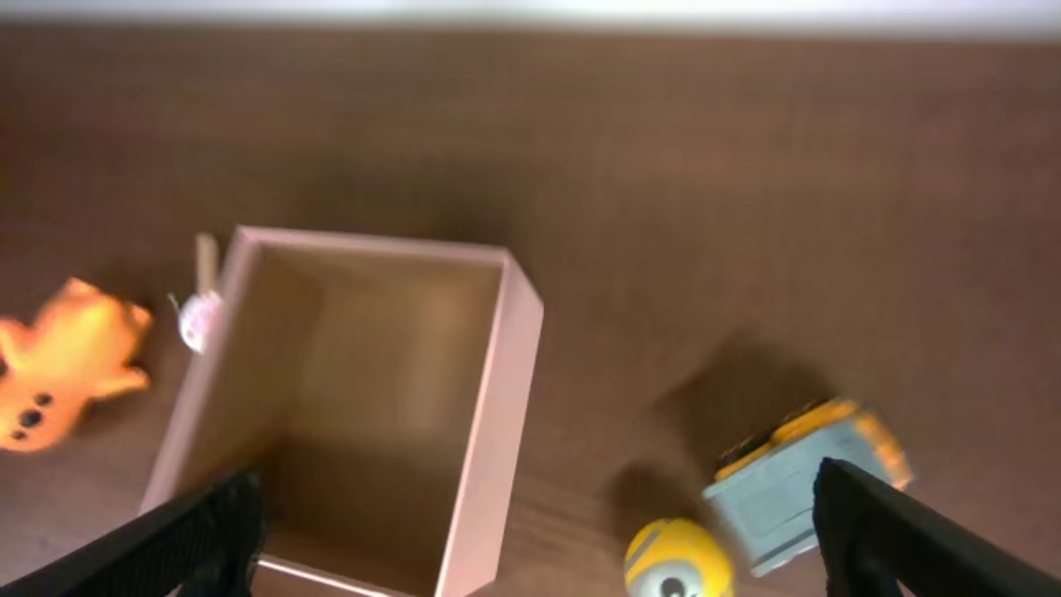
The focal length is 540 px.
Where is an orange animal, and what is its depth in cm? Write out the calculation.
Location: (63, 355)
Edge pixels: (75, 279), (75, 422)
Size in the image = 422 - 279 = 143 px
Physical size ≈ 11.6 cm
Depth = focal length × physical size / size in the image = 540 × 11.6 / 143 = 43.8 cm
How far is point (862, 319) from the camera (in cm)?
34.3
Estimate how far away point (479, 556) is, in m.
0.306
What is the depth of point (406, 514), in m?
0.366
